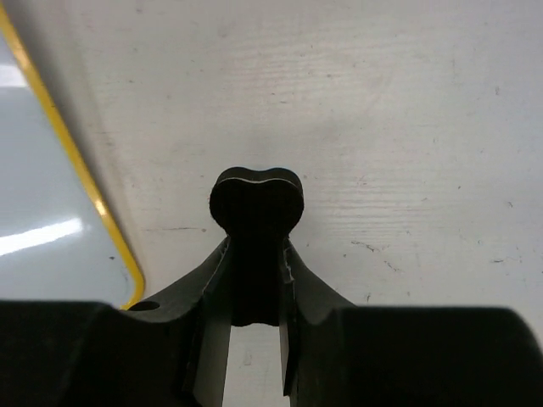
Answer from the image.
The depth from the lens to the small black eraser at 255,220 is 0.136m.
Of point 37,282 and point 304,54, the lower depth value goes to point 304,54.
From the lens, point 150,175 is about 0.208m away.
